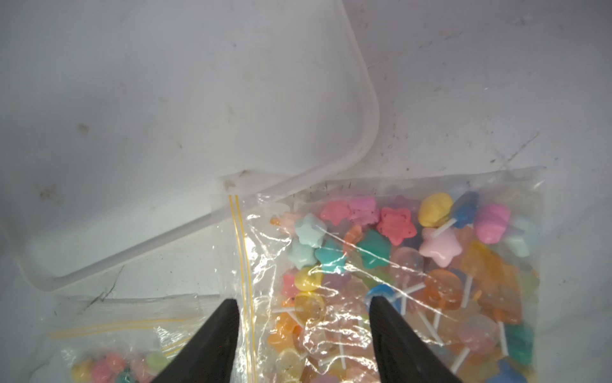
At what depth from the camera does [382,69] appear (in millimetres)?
148

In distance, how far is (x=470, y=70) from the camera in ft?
0.455

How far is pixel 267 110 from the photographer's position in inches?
6.44

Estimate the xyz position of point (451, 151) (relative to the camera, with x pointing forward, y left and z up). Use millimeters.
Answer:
(146, -102, 23)

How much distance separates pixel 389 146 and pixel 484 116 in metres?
0.061

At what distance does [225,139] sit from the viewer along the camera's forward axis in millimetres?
173

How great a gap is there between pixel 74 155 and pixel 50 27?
0.107m

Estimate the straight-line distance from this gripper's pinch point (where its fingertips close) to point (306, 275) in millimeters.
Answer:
74

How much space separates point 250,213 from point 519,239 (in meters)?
0.195

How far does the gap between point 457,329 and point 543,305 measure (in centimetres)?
6.5

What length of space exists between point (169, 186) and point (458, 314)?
0.785ft

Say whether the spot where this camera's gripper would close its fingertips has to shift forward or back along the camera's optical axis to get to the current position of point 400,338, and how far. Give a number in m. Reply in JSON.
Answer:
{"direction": "back", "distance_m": 0.026}

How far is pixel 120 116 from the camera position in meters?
0.189

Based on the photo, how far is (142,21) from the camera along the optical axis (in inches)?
6.88

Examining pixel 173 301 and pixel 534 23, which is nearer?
pixel 534 23

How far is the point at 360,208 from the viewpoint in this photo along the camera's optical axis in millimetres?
151

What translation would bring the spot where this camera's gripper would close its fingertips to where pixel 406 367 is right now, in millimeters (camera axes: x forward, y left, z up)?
(-30, -31, 0)

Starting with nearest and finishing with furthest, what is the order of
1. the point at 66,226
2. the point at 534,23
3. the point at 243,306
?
the point at 534,23 → the point at 243,306 → the point at 66,226

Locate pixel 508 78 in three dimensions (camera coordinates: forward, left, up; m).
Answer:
(0.135, -0.131, 0.065)

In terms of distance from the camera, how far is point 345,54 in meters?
0.150

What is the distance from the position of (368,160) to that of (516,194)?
9.8cm

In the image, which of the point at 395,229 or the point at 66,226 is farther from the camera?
the point at 66,226

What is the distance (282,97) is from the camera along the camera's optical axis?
16.0 cm

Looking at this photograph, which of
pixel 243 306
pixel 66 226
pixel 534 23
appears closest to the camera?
pixel 534 23

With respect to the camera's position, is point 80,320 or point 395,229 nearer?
point 395,229

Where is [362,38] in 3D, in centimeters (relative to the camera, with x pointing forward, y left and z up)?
(14.8, -4.1, 9.7)

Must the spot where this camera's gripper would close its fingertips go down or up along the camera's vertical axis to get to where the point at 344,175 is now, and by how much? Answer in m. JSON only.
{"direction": "up", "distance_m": 0.059}
